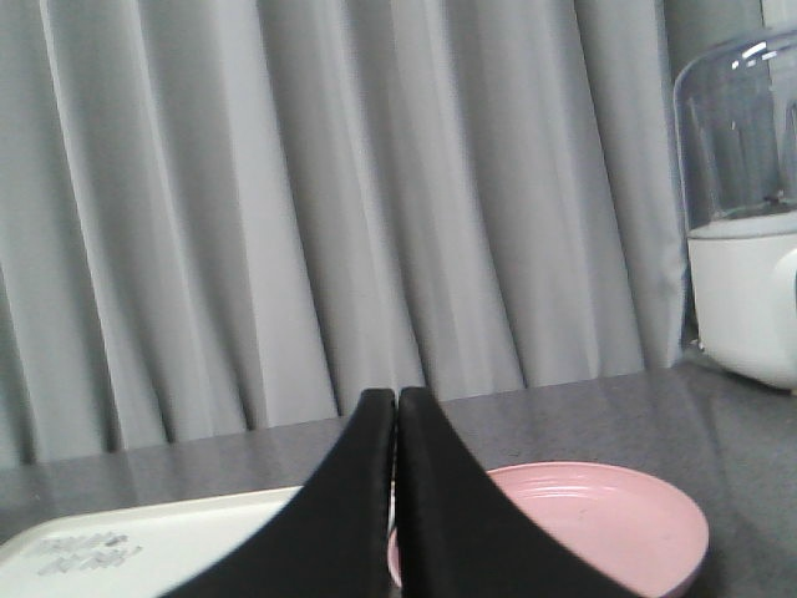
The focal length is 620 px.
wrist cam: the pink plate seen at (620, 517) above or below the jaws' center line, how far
In the gripper frame, the vertical correction needed to align with the pink plate seen at (620, 517) is 0.235 m down.
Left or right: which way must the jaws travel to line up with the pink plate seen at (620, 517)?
To grasp the pink plate seen at (620, 517), the jaws have to slide right.
